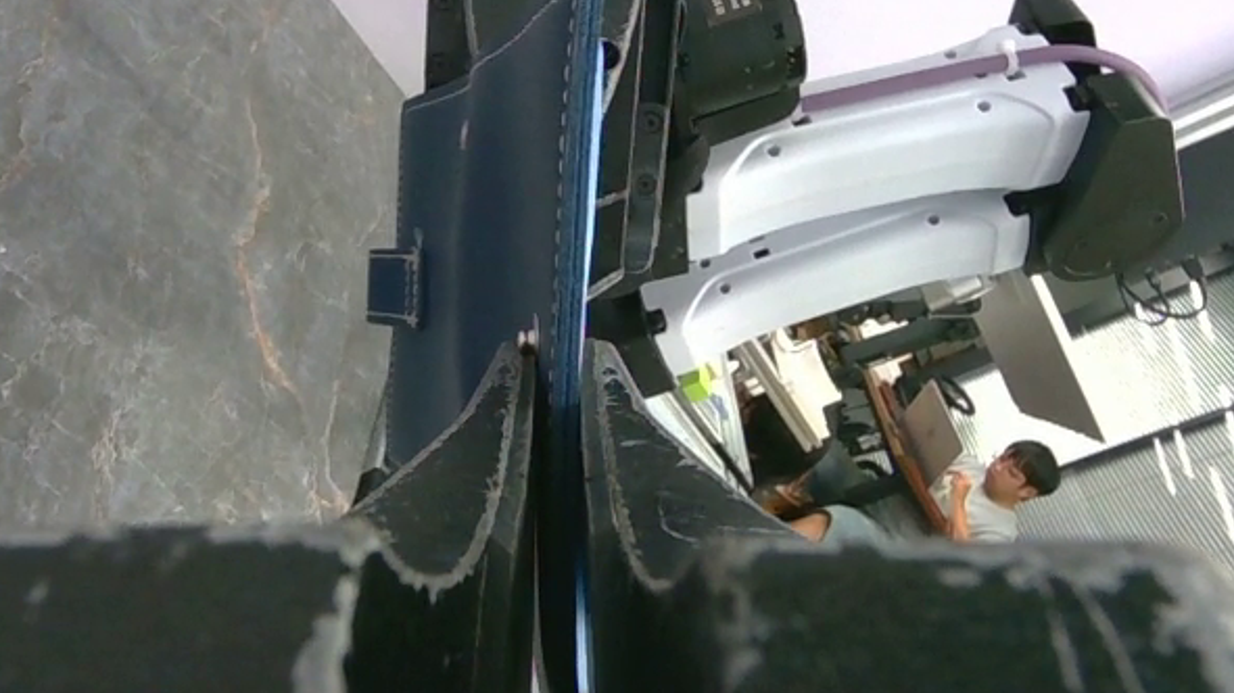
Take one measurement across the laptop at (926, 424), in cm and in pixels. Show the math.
Actual size ~ 28.5 cm
Opposite edges: (916, 397), (945, 471)
Size in pixels = sqrt((945 - 916)**2 + (471 - 397)**2) = 79 px
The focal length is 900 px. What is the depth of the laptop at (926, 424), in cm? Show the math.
Depth = focal length * actual size / size in pixels = 900 * 28.5 / 79 = 324.7 cm
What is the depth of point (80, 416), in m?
0.324
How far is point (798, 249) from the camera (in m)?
0.460
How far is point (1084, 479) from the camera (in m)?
4.059
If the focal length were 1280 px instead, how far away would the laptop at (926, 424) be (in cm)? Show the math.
Depth = focal length * actual size / size in pixels = 1280 * 28.5 / 79 = 461.8 cm
